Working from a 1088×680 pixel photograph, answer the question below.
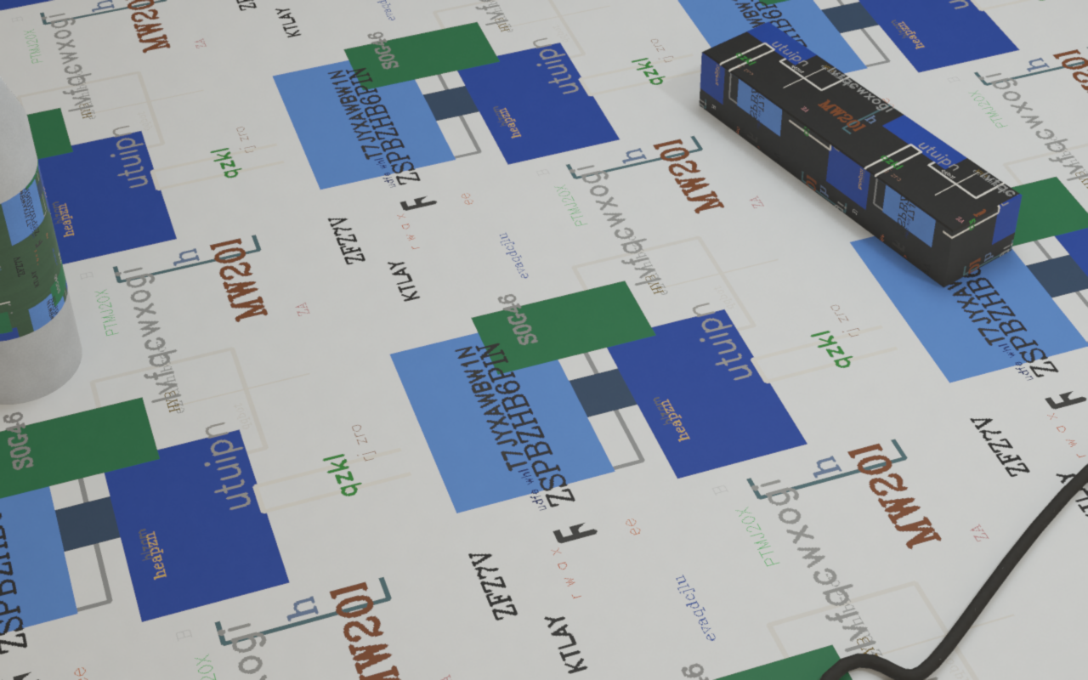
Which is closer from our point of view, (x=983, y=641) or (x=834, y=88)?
(x=983, y=641)

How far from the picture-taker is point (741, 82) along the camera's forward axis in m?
1.053

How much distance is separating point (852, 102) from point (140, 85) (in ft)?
1.295

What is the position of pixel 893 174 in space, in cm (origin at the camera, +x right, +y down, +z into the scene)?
(17.3, -8.2, 99.1)

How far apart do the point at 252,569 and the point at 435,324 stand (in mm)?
170

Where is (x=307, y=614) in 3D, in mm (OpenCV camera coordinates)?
(-99, 115, 840)

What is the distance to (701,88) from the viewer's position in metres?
1.087

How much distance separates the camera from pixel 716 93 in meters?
1.076

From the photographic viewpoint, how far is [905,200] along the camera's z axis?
0.979 metres

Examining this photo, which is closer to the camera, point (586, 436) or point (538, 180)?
point (586, 436)

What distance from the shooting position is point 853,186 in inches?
39.74

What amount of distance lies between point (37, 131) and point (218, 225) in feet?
0.446

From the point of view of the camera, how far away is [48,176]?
3.476 ft

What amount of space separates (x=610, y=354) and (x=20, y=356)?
0.274 meters

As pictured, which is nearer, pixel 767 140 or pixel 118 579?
pixel 118 579

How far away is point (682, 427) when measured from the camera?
3.008 ft

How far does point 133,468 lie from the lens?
903 millimetres
